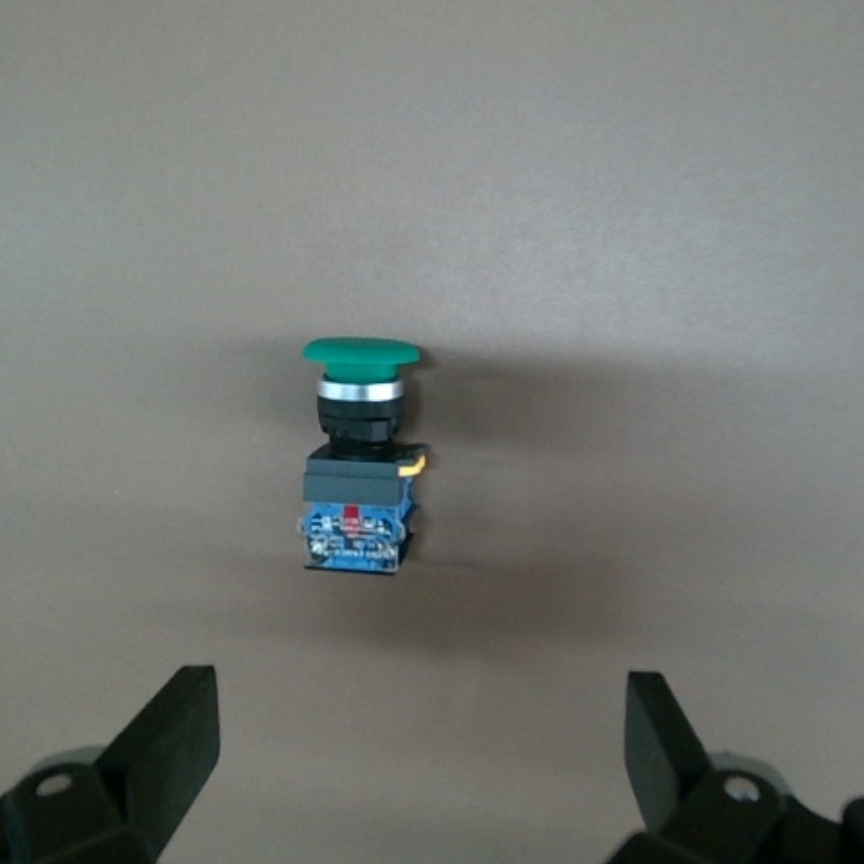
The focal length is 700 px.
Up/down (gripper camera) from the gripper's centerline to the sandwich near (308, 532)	sandwich not found
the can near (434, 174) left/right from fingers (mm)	not in view
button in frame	yes
